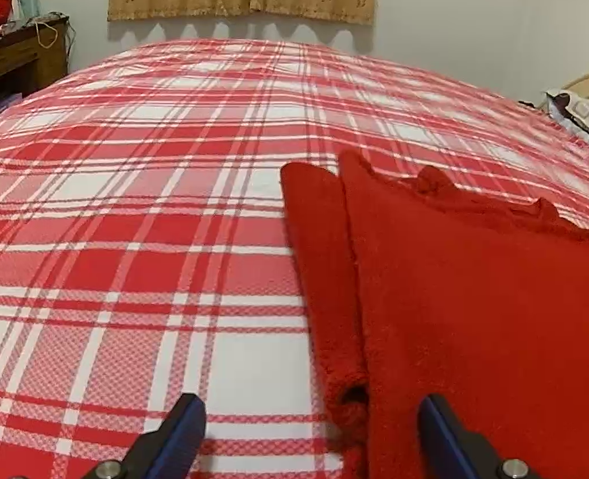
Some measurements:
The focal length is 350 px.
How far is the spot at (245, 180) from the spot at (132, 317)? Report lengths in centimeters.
15 cm
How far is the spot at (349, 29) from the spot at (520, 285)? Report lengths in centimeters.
197 cm
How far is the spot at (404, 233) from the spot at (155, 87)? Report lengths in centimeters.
46 cm
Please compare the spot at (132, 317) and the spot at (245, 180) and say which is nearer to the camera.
The spot at (132, 317)
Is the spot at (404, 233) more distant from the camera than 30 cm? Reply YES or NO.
NO
